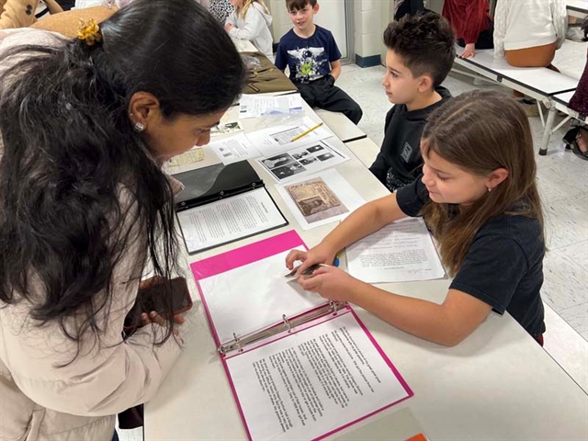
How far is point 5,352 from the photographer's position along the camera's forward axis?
0.60 meters

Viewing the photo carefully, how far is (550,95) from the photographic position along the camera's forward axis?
2297 millimetres

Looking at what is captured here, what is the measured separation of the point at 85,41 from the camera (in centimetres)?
59

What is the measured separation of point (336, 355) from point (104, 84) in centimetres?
55

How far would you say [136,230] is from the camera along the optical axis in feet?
1.90

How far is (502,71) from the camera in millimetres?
2635

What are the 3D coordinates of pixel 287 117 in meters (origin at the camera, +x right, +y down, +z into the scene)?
(-0.03, -0.40, 1.70)

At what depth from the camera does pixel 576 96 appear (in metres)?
2.12

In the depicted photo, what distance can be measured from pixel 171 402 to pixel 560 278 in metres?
1.61

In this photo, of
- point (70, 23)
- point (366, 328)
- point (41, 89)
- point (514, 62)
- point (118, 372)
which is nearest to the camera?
point (41, 89)

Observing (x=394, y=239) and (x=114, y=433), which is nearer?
(x=114, y=433)

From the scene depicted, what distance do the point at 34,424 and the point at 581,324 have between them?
167cm

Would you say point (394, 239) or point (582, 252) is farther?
point (582, 252)

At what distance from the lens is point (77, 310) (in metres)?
0.56

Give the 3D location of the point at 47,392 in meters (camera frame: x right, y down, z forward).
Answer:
(-0.34, 0.24, 0.60)

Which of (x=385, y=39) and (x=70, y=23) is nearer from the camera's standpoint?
(x=70, y=23)

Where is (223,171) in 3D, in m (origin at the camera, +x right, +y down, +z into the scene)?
(-0.21, -0.15, 1.31)

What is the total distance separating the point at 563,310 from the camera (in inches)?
62.9

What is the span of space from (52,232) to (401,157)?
3.87 ft

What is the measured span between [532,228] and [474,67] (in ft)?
7.88

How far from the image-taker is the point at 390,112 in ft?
5.31

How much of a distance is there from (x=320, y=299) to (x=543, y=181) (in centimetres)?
194

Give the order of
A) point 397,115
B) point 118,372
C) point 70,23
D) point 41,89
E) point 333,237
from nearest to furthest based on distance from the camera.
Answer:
point 41,89
point 118,372
point 333,237
point 70,23
point 397,115
